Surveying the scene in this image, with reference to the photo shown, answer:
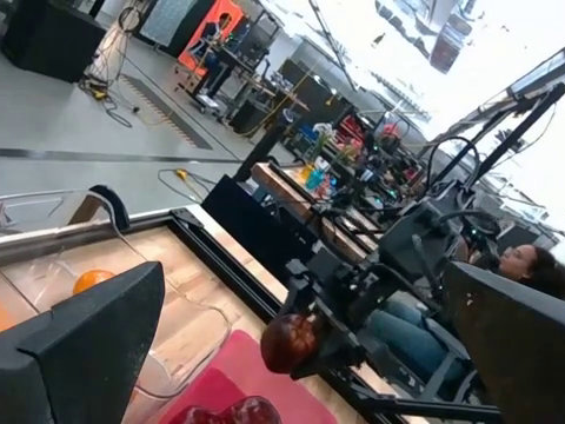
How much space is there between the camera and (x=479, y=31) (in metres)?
4.272

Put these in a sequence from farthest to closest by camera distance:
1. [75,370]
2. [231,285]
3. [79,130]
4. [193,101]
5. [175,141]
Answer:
[193,101] > [175,141] > [79,130] > [231,285] > [75,370]

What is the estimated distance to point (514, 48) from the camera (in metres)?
4.131

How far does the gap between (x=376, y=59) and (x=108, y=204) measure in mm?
4904

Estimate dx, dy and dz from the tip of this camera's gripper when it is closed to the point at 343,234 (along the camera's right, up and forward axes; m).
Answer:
(0.270, -0.086, 1.654)

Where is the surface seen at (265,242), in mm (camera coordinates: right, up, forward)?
(-79, -136, 1733)

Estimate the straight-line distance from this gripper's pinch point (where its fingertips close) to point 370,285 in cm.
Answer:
34.6

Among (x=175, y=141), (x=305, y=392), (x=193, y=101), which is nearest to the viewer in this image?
(x=305, y=392)

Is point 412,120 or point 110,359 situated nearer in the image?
point 110,359

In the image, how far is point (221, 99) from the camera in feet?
17.729

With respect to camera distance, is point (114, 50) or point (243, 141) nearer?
point (114, 50)

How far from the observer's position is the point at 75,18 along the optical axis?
2.980 m

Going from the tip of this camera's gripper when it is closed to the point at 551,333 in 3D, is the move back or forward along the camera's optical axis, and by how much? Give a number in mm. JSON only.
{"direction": "back", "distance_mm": 37}

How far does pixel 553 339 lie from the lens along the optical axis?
2.83 inches

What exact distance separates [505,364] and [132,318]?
0.084 meters

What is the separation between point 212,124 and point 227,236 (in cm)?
481.7

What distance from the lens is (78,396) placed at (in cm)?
6.7

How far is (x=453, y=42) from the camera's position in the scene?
4469 millimetres

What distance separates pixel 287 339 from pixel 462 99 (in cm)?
496.8

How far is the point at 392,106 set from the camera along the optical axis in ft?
16.153

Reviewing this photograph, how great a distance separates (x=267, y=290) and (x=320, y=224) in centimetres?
98.2

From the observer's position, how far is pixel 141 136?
3530 millimetres

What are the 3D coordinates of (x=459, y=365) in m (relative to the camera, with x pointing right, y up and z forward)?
(0.894, -0.776, 1.928)

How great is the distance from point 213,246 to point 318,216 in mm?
1015

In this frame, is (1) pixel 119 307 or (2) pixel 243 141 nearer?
(1) pixel 119 307

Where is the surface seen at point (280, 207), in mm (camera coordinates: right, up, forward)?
(-10, 19, 1799)

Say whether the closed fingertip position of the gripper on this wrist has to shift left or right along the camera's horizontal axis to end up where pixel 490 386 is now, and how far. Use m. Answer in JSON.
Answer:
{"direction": "right", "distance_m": 0.041}
